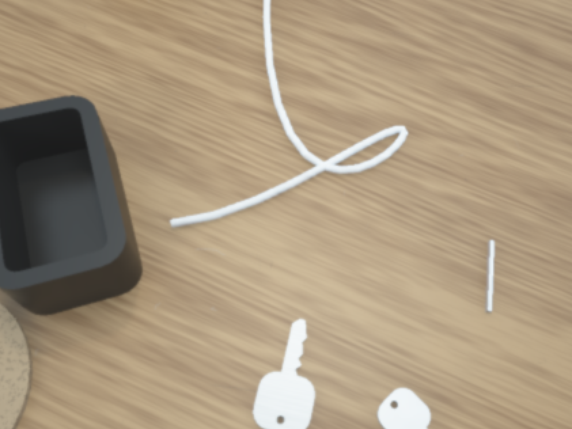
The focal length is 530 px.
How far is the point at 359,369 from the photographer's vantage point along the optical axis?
0.831 feet

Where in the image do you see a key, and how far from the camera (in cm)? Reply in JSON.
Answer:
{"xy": [412, 424], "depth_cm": 23.9}

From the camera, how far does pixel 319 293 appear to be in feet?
0.890

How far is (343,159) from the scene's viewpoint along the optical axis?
0.308 m

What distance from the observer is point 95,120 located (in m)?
0.271

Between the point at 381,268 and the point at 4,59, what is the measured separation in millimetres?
257

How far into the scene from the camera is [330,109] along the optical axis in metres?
0.328

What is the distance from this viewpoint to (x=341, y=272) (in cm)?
27.7

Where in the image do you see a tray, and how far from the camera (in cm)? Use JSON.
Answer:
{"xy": [52, 205], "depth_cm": 28.6}

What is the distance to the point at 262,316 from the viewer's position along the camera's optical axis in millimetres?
264

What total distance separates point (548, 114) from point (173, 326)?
0.263m

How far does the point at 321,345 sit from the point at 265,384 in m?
0.034

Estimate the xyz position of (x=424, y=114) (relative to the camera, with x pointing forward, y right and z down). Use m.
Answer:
(0.330, 0.086, -0.062)

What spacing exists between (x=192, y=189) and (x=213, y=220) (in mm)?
23

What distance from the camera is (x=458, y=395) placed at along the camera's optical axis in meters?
0.249

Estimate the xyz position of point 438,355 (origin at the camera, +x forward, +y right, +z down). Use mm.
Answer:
(258, 76, 71)
